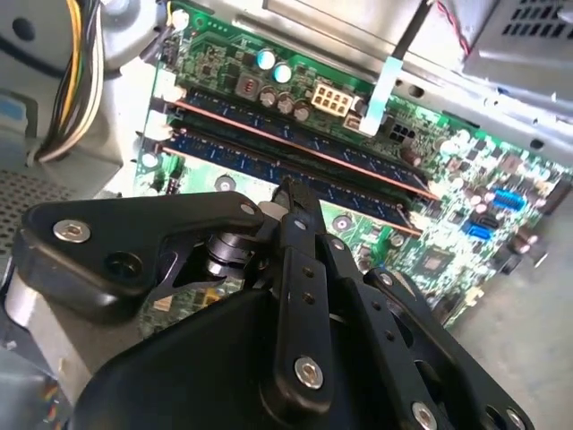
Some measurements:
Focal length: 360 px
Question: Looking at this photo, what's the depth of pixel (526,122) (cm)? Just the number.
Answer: 20.8

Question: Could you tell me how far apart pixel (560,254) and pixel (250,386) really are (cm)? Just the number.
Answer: 22.5

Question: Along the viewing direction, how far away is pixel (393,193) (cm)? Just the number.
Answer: 20.5

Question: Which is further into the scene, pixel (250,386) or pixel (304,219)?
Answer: pixel (304,219)

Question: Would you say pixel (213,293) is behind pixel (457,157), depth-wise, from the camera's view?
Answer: yes

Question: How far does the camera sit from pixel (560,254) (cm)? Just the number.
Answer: 20.9

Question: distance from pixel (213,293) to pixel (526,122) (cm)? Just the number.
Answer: 22.3

